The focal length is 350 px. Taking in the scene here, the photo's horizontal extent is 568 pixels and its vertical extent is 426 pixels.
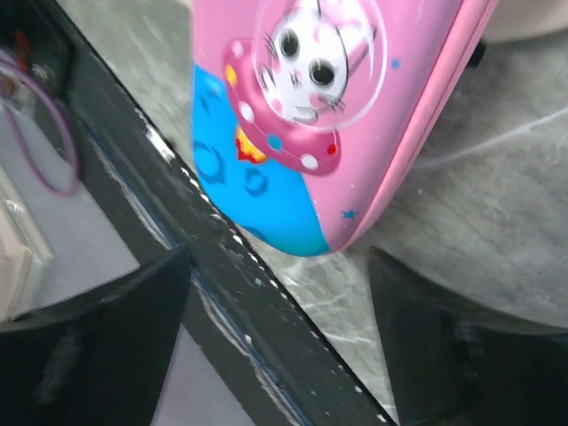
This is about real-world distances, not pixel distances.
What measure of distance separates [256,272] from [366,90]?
0.527ft

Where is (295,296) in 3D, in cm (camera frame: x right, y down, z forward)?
(0.3, 5.5, 22.3)

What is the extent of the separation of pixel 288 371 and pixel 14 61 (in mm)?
381

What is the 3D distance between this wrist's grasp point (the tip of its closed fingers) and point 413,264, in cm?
7.1

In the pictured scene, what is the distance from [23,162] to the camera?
403mm

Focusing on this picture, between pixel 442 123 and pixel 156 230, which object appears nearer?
pixel 442 123

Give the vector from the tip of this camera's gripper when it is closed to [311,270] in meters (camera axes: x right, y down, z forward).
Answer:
(0.018, 0.017, 0.061)

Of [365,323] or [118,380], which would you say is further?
[365,323]

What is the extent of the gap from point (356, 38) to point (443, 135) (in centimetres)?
7.5

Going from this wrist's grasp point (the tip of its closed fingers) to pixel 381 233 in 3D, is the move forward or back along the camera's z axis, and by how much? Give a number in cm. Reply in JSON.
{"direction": "forward", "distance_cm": 3.0}

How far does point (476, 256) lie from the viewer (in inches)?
6.14

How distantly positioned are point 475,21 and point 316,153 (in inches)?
2.29

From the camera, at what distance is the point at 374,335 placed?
0.197 metres

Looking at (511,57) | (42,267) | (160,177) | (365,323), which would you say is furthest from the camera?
(42,267)

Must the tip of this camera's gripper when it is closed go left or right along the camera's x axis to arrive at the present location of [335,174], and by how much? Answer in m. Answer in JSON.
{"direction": "right", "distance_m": 0.021}

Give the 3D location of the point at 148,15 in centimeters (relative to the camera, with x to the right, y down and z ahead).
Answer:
(-9.6, -13.2, 23.2)

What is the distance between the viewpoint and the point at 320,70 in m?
0.104

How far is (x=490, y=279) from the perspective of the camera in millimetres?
155

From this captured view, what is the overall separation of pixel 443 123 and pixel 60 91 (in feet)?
1.062

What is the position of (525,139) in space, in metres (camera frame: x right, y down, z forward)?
(0.092, -0.028, 0.135)

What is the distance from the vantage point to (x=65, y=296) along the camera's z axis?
44.4 centimetres

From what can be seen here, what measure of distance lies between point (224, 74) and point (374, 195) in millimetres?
71

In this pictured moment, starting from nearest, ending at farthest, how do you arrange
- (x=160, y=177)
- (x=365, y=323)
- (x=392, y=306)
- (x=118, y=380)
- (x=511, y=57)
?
(x=118, y=380), (x=392, y=306), (x=511, y=57), (x=365, y=323), (x=160, y=177)

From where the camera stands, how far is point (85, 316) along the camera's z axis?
7.5cm

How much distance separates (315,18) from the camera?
0.098m

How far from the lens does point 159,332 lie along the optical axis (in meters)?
0.111

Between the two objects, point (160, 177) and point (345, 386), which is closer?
point (345, 386)
